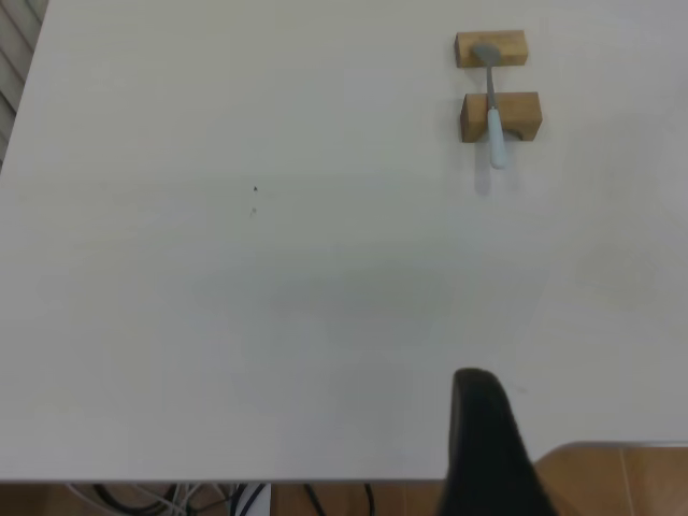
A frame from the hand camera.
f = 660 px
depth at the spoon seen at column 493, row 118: 52.7 cm
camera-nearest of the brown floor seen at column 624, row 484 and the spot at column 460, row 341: the spot at column 460, row 341
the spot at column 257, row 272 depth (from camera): 51.2 cm
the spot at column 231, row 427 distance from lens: 45.8 cm
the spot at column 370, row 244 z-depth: 52.2 cm
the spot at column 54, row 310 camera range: 50.1 cm
